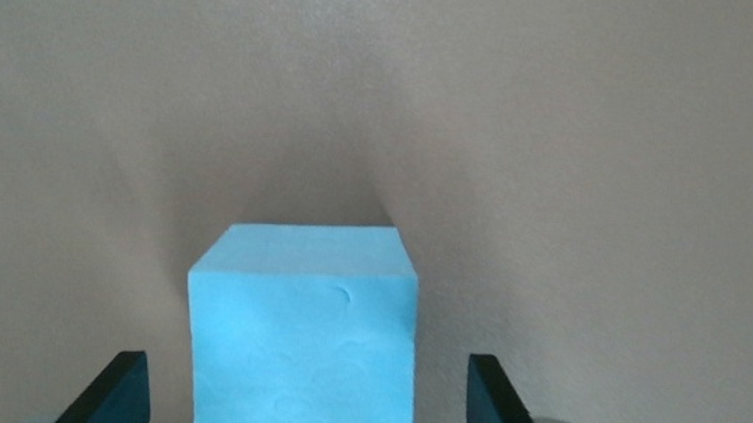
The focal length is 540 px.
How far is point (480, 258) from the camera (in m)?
0.203
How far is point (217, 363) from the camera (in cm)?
14.8
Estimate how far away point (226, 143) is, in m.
0.197
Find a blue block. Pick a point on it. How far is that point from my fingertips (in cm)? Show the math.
Where the fingertips would meet: pixel (307, 385), depth ≈ 16.4 cm
Blue block: pixel (304, 307), depth ≈ 14.7 cm
Ahead = object depth - fingertip depth = 14.7 - 16.4 = -1.7 cm
Right of the fingertips ≈ 0.0 cm
Down from the fingertips ≈ -2.8 cm
Straight-line distance = sqrt(ahead^2 + right^2 + down^2) = sqrt((-1.7)^2 + 0.0^2 + (-2.8)^2) = 3.3 cm
